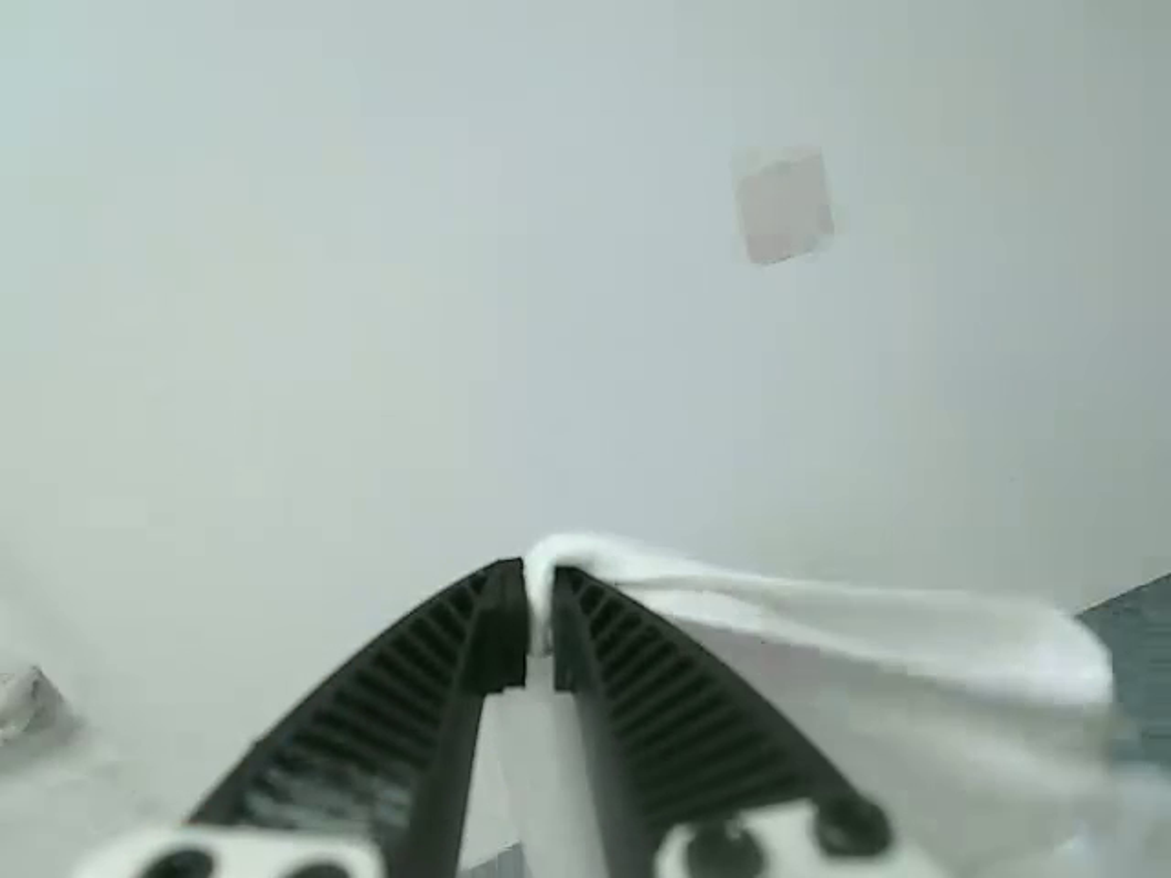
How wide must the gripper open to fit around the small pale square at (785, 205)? 6 centimetres
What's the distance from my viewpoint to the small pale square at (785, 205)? 51 centimetres
